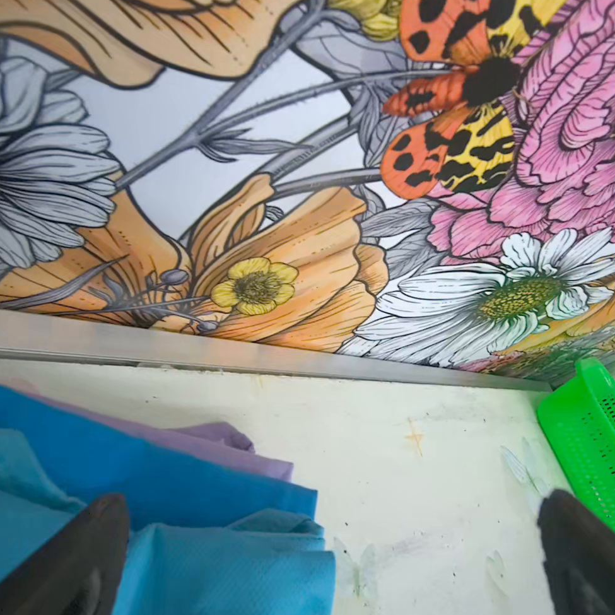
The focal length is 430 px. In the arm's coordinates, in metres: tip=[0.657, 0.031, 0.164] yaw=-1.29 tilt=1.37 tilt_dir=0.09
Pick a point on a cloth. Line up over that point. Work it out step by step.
Cloth: at (176, 489)
Where the gripper would land: (156, 598)
Error right in the image ≈ 0.008 m
Error up in the image ≈ 0.041 m
Image right, in the arm's axes = (cos(yaw), sin(yaw)) = (cos(-1.29), sin(-1.29)) = (0.277, -0.961)
Image up, in the arm's axes = (-sin(yaw), cos(yaw)) = (0.961, 0.277)
Move = error right × image right + error up × image up = 0.008 × (0.277, -0.961) + 0.041 × (0.961, 0.277) = (0.042, 0.004) m
New position = tip + move = (0.657, 0.031) + (0.042, 0.004) = (0.699, 0.035) m
Distance to move = √(0.042² + 0.004²) = 0.042 m
Lined up before moving (within 0.02 m)? 0.042 ≥ 0.02, so no
